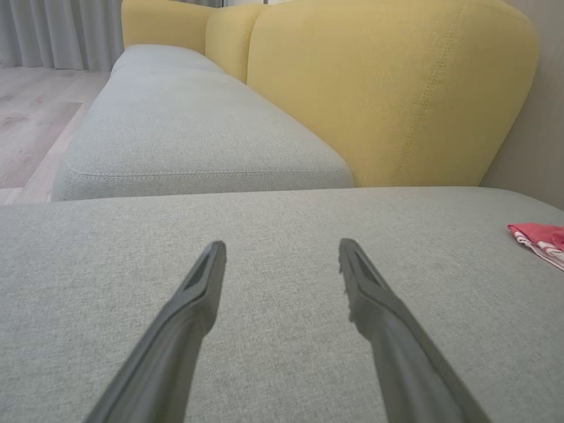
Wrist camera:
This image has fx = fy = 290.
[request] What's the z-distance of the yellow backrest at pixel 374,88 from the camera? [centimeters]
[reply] About 61.8 centimeters.
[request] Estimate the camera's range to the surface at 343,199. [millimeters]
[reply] The camera is 382 millimeters from the surface at 343,199.
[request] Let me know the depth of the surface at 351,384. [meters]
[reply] Estimated at 0.158 meters.
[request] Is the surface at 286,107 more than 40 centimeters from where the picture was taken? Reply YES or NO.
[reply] YES
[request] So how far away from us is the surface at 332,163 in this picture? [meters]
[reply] That's 0.607 meters.
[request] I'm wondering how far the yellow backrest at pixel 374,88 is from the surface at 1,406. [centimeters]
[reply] Somewhere around 69.3 centimeters.
